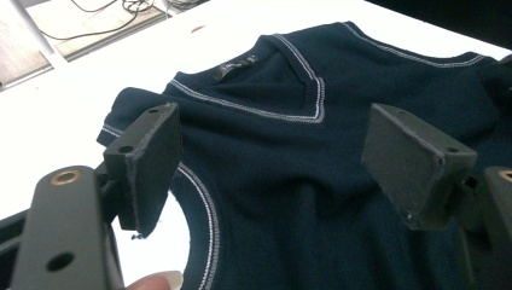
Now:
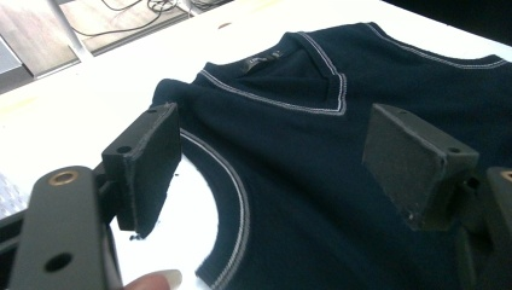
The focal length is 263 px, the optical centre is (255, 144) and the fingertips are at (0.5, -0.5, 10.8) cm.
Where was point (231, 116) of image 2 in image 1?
[203, 128]
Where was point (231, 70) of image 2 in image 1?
[203, 78]
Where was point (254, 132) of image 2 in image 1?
[228, 143]
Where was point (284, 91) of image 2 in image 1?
[260, 98]
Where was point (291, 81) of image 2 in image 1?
[267, 87]
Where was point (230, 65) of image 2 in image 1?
[202, 73]
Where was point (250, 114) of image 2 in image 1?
[224, 124]
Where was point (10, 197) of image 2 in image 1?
out of view
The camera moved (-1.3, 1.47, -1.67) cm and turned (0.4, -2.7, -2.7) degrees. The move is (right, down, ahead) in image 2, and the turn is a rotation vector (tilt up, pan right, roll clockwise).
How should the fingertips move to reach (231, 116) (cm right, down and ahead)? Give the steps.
Same point in image 1: (203, 128)
Lens distortion: small
Corrected for the turn = (203, 128) rotated by (-0.4, 2.7, 2.7) degrees = (217, 128)
Parallax in x = 217 - 231 = -14 px
Pixels from centre = 217 - 255 = -38 px
Depth = (focal length · move right - pixels from centre · move ahead) / parallax = (263 · (-1.3) - (-38) · (-1.67)) / (-14) = (-341.9 - 63.46) / (-14) = -405.36 / (-14) = 29.0 cm
Right of the camera = (x - centre x) · depth / focal length = (231 - 255) · 29.0 / 263 = -2.6 cm
Down from the camera = (y - centre y) · depth / focal length = (116 - 144) · 29.0 / 263 = -3.1 cm
From the fingertips = (right, down, depth) - fingertips = (-2.6, -3.1, 29.0) - (0.5, -0.5, 10.8) = (-3.1, -2.6, 18.2) cm
Would the fingertips close on that exact spot? no
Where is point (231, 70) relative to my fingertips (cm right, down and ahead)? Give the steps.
Same point in image 1: (203, 78)
Lens distortion: small
Corrected for the turn = (203, 78) rotated by (-0.4, 2.7, 2.7) degrees = (219, 78)
Parallax in x = 219 - 231 = -12 px
Pixels from centre = 219 - 255 = -36 px
Depth = (focal length · move right - pixels from centre · move ahead) / parallax = (263 · (-1.3) - (-36) · (-1.67)) / (-12) = (-341.9 - 60.12) / (-12) = -402.02 / (-12) = 33.5 cm
Right of the camera ≈ -3.2 cm
Down from the camera ≈ -9.5 cm
From the fingertips = (right, down, depth) - fingertips = (-3.2, -9.5, 33.5) - (0.5, -0.5, 10.8) = (-3.7, -9.0, 22.7) cm
Would the fingertips close on that exact spot? no
